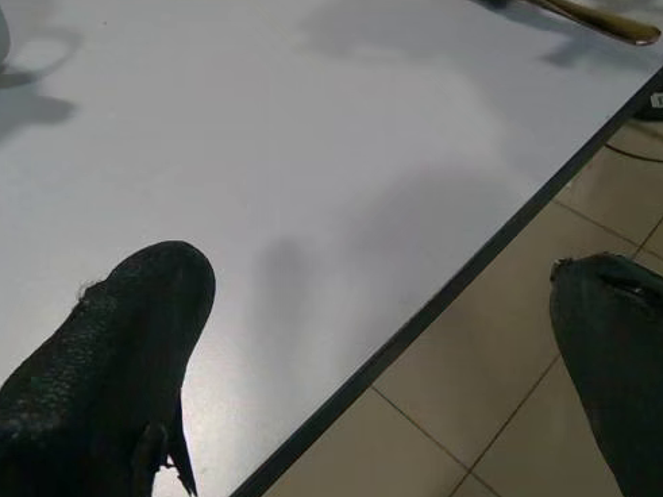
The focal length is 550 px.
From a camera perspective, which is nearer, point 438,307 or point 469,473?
point 438,307

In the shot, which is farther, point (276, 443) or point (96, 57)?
point (96, 57)

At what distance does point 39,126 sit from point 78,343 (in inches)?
8.77

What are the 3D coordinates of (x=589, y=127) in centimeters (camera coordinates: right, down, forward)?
(11.1, -5.2, 23.3)

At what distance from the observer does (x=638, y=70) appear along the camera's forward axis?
0.821 feet

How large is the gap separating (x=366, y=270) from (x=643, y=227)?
3.334 ft

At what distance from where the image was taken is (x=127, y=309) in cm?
6.9

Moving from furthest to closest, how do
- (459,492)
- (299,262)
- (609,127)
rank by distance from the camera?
(459,492) > (609,127) > (299,262)

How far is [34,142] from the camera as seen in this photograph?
0.796 ft

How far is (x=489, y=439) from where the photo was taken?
0.850m

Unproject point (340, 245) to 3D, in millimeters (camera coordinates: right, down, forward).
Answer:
(3, -1, 197)

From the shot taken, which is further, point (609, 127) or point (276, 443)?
point (609, 127)

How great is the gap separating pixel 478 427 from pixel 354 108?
73.6cm

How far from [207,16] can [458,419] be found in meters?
0.739

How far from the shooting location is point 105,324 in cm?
6.6

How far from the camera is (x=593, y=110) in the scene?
0.781ft

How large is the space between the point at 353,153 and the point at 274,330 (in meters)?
0.084

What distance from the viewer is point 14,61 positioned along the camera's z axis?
285 millimetres

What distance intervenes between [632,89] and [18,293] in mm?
267

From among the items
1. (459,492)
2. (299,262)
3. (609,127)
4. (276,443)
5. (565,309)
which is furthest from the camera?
(459,492)

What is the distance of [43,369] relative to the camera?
0.065 metres

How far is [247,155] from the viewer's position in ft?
0.744

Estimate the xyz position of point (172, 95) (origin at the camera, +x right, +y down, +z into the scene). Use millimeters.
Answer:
(-74, -71, 255)
